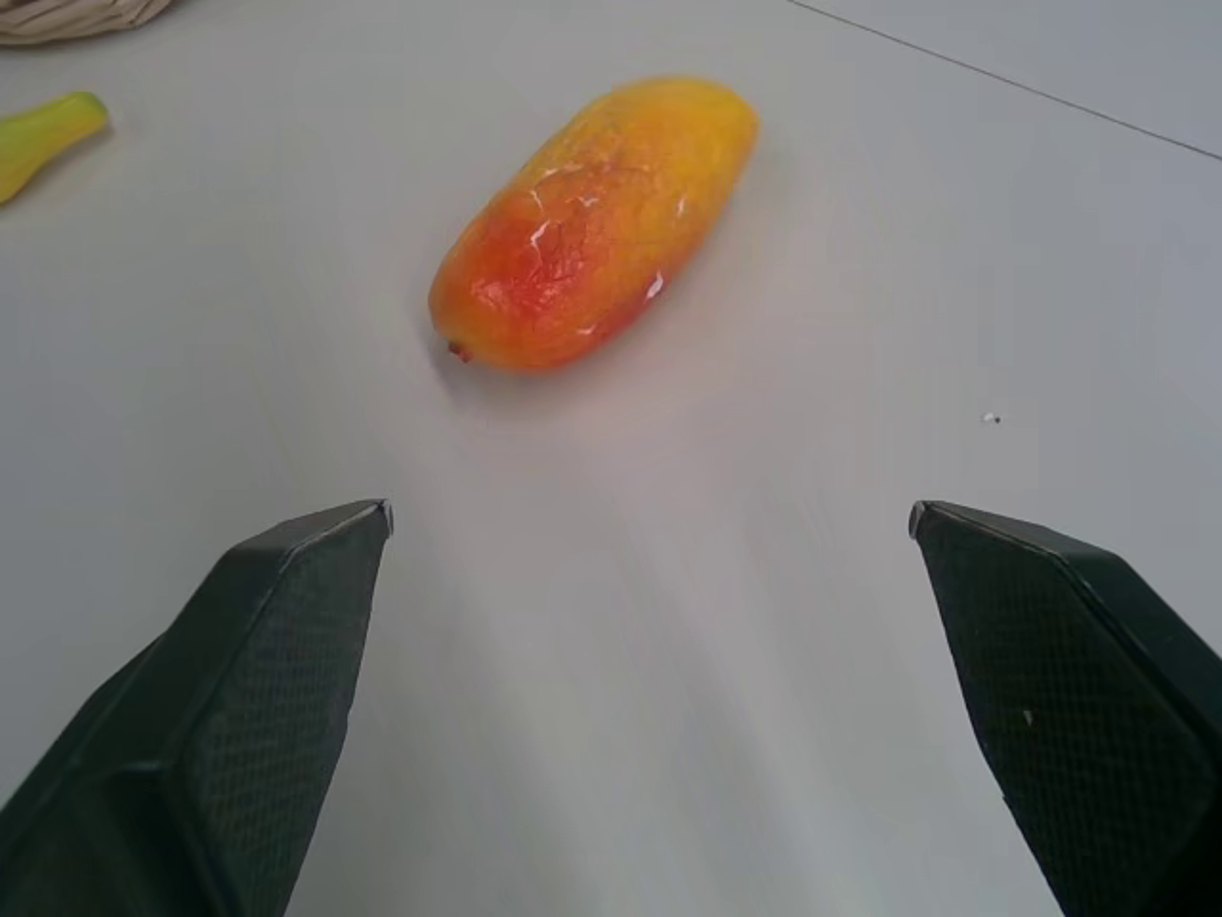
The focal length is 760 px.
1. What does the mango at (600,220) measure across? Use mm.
Maybe 53 mm.
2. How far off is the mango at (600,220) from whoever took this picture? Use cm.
Looks like 20.3 cm.
